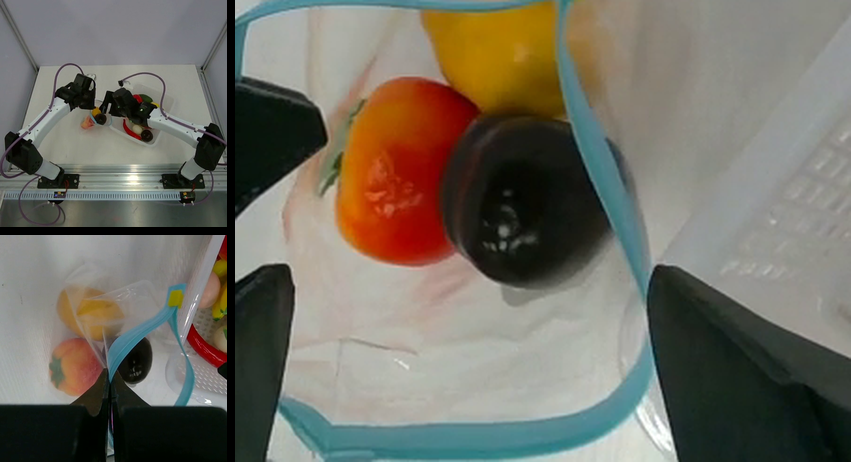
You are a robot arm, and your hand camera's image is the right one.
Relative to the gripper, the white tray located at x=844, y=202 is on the right.
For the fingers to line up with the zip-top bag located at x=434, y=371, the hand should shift 0.8 inches to the left.
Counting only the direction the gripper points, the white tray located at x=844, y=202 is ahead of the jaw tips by 2.8 inches.
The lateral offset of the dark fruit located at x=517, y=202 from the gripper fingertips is 0.6 inches to the right.
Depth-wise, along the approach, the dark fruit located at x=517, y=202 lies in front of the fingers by 2.3 inches.
